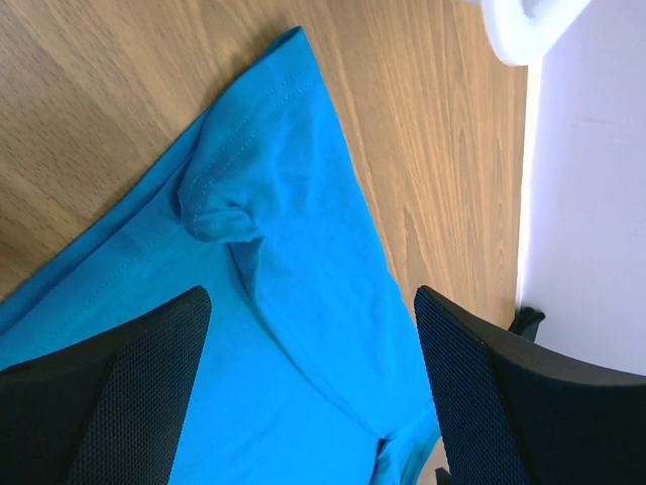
Out of the spot at pixel 55,248 and the spot at pixel 594,36, closest to the camera is the spot at pixel 55,248.
In camera coordinates, the spot at pixel 461,332 has a depth of 100mm.
In this image, the depth of the spot at pixel 379,185 is roughly 273mm.
The photo places the spot at pixel 54,375 at a depth of 69mm.
